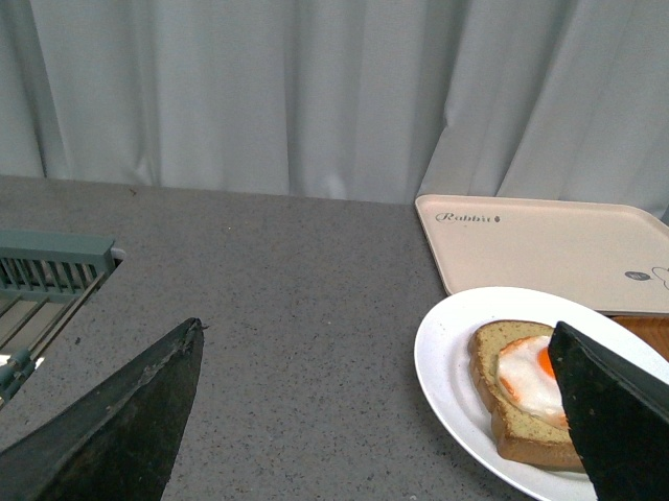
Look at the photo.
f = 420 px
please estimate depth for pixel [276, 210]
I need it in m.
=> About 0.640 m
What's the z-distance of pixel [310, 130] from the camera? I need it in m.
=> About 0.618 m
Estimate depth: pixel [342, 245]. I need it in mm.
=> About 562 mm
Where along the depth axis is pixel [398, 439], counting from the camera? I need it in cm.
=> About 32.2 cm
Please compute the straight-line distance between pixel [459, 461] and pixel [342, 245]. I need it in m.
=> About 0.314 m
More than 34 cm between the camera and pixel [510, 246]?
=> Yes
